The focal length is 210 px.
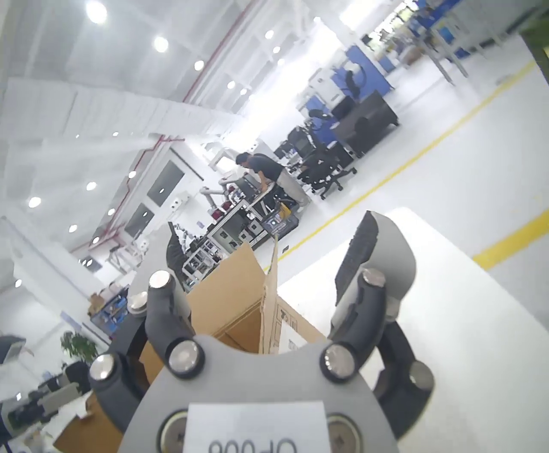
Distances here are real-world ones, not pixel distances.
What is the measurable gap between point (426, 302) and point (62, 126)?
4575 mm

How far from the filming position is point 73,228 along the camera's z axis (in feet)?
17.29

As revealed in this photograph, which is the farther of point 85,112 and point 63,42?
point 85,112

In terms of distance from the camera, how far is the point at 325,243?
7.102ft

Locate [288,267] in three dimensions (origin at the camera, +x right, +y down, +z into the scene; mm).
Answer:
(254, 573, 2430)

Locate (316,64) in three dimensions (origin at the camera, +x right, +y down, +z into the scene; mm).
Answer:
(1255, -3832, 4917)

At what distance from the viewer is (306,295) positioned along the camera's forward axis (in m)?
0.59

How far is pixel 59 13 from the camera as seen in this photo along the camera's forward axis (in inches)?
83.08

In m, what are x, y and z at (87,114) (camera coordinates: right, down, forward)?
(-2.837, -1.681, 3.126)

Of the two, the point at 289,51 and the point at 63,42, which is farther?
the point at 289,51

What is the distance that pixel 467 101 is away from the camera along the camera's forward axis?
1.94 meters

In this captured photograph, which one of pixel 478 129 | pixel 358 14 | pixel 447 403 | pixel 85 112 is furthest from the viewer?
pixel 358 14

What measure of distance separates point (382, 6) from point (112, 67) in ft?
17.43

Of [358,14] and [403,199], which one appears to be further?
[358,14]

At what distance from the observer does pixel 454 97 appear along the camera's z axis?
2222 mm

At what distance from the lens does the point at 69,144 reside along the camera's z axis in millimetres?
3462

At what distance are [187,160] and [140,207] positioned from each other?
2.00 meters

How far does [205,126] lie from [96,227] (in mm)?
4264

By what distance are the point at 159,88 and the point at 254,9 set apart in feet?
8.46

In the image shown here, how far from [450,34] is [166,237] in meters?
4.32

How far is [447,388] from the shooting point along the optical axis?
0.703 ft

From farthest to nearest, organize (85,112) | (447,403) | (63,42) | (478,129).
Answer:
(85,112), (63,42), (478,129), (447,403)

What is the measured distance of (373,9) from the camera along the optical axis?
3916mm
